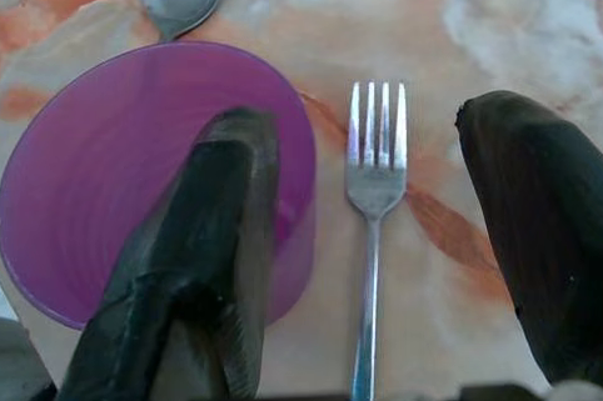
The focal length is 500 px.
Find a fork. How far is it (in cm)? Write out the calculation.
Pixel: (372, 202)
Edges: (376, 81), (376, 351)
Span in the image = 351 − 81 = 270 px
Real span ≈ 10.8 cm
Depth = focal length × real span ÷ span in the image = 500 × 10.8 ÷ 270 = 20.0 cm
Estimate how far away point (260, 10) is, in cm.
24.6
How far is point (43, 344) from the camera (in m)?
0.170
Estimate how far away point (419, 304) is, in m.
0.167
